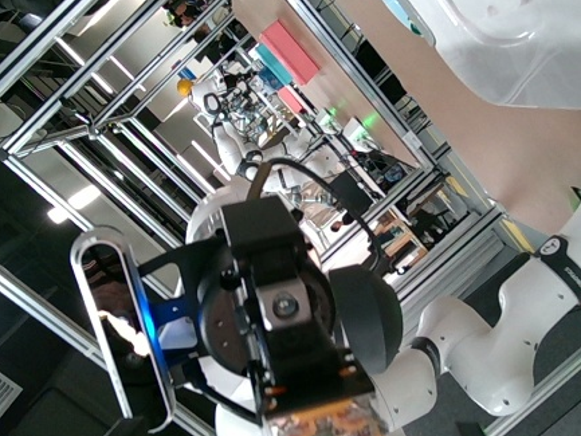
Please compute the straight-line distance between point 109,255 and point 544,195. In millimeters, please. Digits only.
1019
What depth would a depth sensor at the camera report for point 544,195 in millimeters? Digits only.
1091
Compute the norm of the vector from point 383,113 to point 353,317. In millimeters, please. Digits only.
1910
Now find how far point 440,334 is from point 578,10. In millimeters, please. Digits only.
641
